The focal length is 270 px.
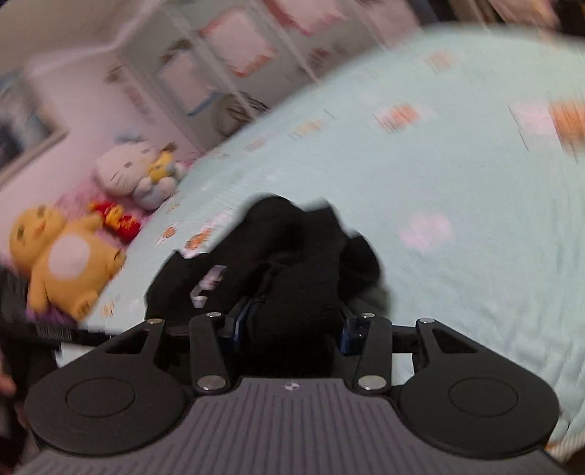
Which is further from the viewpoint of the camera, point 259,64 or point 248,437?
point 259,64

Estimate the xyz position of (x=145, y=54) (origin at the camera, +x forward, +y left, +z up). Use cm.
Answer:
(196.5, 147.8, 183.3)

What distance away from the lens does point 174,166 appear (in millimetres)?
1507

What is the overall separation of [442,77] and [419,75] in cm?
9.8

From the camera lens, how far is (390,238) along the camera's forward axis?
0.256m

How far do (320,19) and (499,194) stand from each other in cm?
232.5

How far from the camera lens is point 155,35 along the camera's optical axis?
6.014 ft

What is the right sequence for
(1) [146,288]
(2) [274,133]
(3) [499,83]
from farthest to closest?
(2) [274,133], (1) [146,288], (3) [499,83]

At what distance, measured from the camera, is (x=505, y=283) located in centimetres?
14.9

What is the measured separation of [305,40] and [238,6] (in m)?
0.682

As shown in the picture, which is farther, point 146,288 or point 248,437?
point 146,288

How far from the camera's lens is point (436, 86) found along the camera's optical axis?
0.440 m

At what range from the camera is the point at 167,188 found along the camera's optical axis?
145.0cm

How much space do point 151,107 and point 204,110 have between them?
55.9 cm

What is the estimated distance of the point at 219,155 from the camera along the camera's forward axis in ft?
4.402

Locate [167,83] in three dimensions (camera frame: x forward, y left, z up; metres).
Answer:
(2.191, 1.262, 1.547)

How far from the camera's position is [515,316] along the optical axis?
0.426ft
